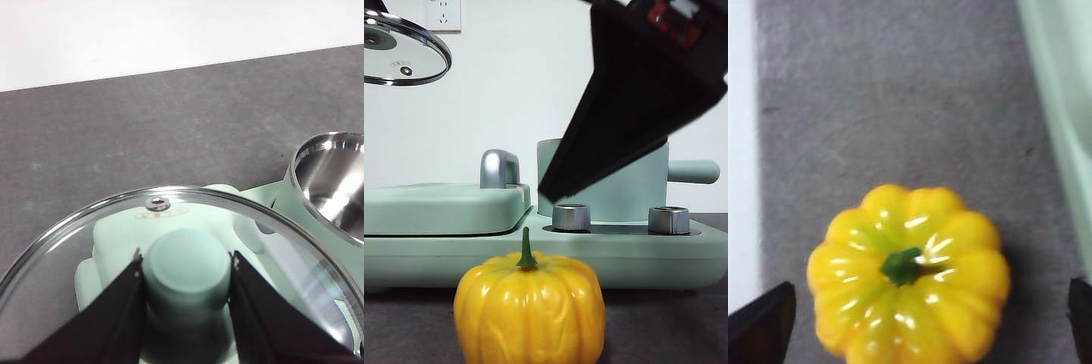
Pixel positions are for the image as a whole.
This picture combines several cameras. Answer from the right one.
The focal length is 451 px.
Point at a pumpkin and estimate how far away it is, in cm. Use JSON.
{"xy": [908, 284], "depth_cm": 16.3}
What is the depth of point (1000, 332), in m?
0.206
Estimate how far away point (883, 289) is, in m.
0.161
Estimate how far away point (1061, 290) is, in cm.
21.1
